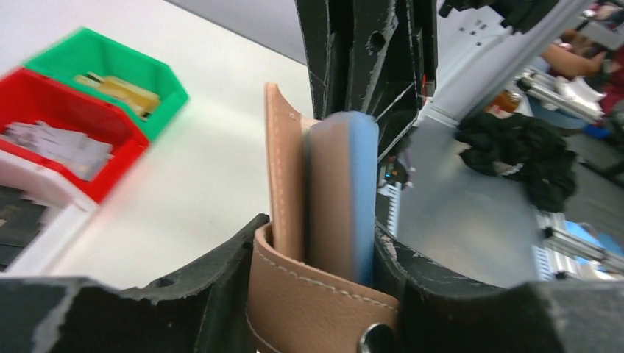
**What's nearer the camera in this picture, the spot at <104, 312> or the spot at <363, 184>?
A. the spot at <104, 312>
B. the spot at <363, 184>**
A

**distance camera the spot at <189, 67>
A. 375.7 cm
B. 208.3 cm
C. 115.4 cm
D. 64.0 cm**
D

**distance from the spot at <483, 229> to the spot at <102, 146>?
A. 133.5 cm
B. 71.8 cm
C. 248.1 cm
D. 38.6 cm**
B

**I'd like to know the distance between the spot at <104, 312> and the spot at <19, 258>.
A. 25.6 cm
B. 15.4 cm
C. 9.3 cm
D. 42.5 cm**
D

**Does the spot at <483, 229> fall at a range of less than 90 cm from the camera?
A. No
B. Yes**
B

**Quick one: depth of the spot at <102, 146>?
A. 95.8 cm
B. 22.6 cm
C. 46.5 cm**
C

